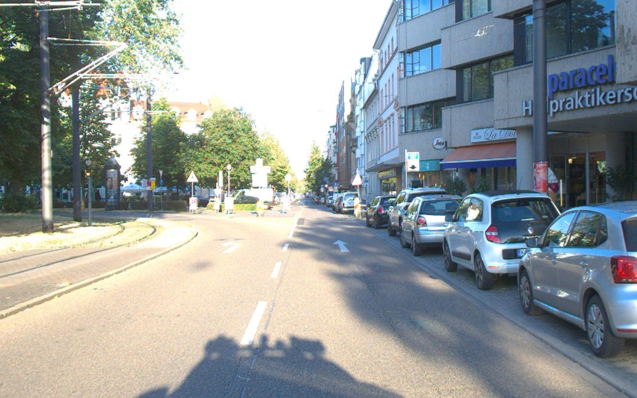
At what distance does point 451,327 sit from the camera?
28.1 ft

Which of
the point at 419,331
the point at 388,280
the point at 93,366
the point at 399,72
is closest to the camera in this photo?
the point at 93,366

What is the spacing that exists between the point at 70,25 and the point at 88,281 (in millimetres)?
17700

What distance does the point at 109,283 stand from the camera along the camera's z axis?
13.1 metres

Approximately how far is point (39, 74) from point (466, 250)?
78.3ft

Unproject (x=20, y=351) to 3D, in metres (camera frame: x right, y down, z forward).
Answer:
(-2.98, 1.46, 7.10)

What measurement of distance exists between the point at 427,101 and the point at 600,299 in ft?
142

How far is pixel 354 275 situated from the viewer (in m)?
14.4

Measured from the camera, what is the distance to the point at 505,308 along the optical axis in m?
10.0

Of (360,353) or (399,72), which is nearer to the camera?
(360,353)

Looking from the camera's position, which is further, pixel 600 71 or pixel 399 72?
pixel 399 72

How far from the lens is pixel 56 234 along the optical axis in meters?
27.1

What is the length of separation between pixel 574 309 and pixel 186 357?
4145 millimetres

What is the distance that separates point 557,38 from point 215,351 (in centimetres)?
2283

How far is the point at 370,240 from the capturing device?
81.4ft

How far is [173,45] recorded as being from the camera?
49.6m

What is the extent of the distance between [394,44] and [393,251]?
41.0 meters

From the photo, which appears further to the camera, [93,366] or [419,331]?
[419,331]

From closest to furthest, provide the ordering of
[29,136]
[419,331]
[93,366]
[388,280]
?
1. [93,366]
2. [419,331]
3. [388,280]
4. [29,136]

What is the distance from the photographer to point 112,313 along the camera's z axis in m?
9.55

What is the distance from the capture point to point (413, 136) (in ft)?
167

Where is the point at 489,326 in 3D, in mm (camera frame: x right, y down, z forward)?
(2095, 1487, 8634)

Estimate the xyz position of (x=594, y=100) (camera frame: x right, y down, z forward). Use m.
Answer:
(8.52, -2.90, 21.62)
